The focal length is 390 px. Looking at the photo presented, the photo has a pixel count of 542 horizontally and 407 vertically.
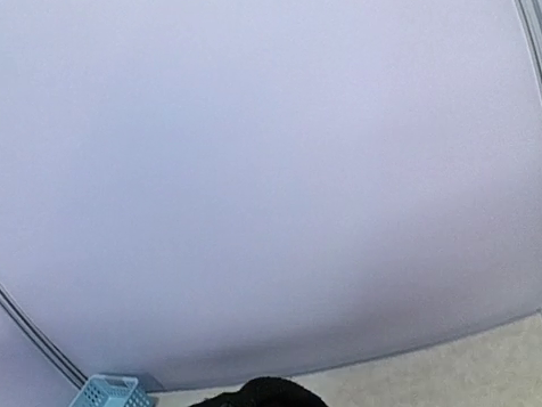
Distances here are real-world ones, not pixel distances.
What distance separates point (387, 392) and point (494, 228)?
12.82 inches

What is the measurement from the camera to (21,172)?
0.621m

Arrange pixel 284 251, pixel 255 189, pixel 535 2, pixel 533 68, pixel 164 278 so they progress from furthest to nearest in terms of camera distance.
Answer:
pixel 164 278 > pixel 284 251 > pixel 255 189 > pixel 533 68 > pixel 535 2

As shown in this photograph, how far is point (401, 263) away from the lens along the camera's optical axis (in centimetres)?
57.8

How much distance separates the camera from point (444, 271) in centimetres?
57.2

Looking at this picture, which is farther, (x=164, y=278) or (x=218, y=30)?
(x=164, y=278)

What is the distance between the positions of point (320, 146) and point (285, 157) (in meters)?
0.051

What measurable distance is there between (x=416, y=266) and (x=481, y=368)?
216 mm

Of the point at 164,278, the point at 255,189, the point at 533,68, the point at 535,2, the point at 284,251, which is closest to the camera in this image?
the point at 535,2

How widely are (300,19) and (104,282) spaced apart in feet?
1.964

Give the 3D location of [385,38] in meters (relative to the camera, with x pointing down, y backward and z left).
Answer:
(-0.199, -0.429, -0.141)

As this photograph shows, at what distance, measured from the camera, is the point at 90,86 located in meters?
0.519

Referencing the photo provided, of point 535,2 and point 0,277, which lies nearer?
point 535,2

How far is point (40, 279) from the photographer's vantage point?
2.491 feet

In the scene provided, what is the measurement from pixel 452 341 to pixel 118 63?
716mm

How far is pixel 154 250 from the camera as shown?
64.9 cm

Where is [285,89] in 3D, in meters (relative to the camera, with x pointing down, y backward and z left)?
(-0.145, -0.483, -0.019)

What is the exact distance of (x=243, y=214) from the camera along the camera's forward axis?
1.911 ft

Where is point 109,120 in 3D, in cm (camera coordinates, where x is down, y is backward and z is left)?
(-12.7, -54.3, 24.1)

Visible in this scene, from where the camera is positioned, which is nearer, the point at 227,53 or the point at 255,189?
the point at 227,53

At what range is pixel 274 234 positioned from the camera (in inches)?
23.23

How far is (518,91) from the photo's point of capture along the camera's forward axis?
0.424 meters

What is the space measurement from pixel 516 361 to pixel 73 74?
2.745ft
